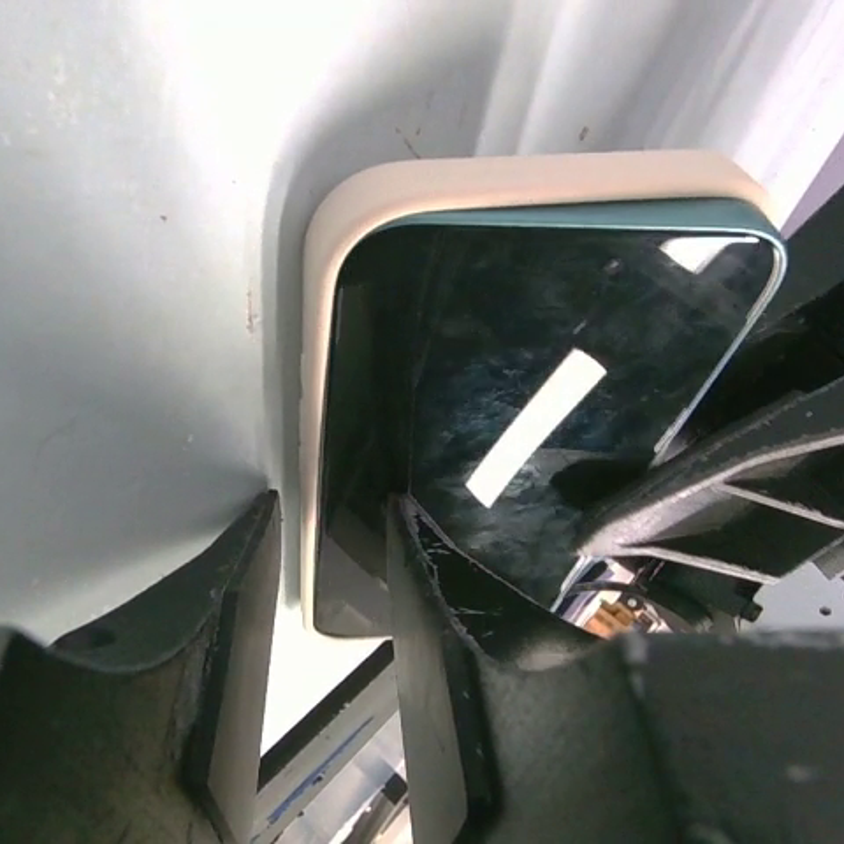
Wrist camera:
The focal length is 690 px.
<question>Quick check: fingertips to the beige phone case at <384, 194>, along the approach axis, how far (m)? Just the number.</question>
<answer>0.010</answer>
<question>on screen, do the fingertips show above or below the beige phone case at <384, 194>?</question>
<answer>Below.</answer>
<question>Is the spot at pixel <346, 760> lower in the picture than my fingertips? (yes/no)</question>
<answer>Yes.</answer>
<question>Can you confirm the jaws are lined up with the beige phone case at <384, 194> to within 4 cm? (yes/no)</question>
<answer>No.</answer>
